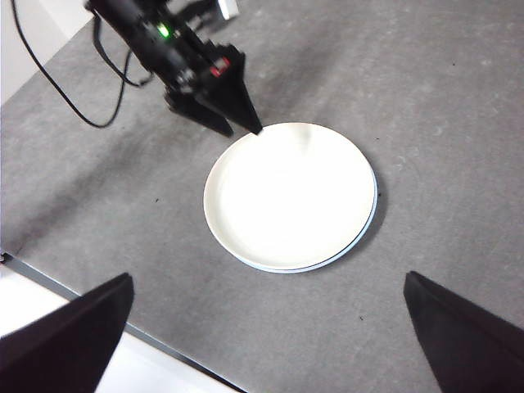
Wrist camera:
Question: left or right of the gripper, the white plate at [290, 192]?
Answer: I'd say right.

Question: find the forward offset of the white plate from the fingertips along the approach axis
Answer: Approx. 33.4 cm.

